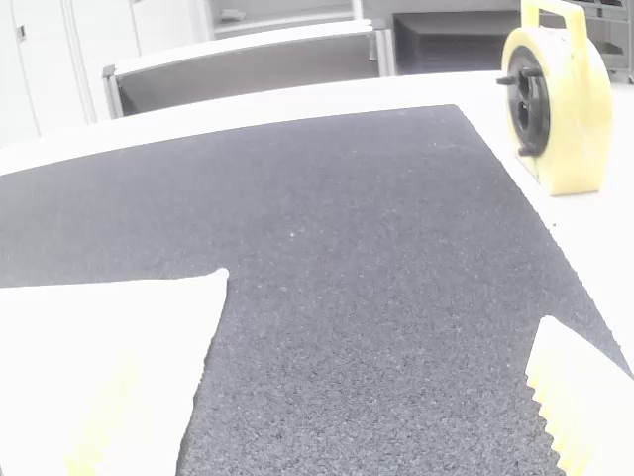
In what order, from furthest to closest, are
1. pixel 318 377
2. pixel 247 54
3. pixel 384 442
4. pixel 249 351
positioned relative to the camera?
1. pixel 247 54
2. pixel 249 351
3. pixel 318 377
4. pixel 384 442

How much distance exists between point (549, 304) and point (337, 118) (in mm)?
527

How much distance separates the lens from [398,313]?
42.0 centimetres

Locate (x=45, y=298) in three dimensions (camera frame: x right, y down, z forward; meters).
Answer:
(-0.287, 0.052, 0.493)

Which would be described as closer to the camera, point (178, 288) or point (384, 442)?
point (384, 442)

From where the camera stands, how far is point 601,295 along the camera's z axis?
0.427 metres

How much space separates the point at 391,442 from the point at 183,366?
170 mm

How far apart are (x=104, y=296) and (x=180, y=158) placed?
1.110ft

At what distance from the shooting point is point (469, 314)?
0.408 meters

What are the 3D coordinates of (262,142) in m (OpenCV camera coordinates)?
(-0.090, -0.154, 0.784)

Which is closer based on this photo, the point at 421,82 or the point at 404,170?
the point at 404,170

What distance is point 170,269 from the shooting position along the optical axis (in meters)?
0.515

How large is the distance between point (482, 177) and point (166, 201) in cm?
38.1

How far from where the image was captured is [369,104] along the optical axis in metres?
0.914

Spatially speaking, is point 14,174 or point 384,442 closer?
point 384,442

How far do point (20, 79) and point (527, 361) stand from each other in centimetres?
422.1

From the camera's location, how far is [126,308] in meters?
0.465

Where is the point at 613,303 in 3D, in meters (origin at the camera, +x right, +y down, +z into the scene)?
(0.253, 0.048, 0.413)

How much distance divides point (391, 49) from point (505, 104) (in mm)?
767

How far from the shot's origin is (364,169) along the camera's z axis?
662 millimetres

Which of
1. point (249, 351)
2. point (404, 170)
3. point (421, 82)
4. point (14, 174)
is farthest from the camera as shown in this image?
point (421, 82)

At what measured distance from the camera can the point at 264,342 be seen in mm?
409

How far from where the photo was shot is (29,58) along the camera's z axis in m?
3.349
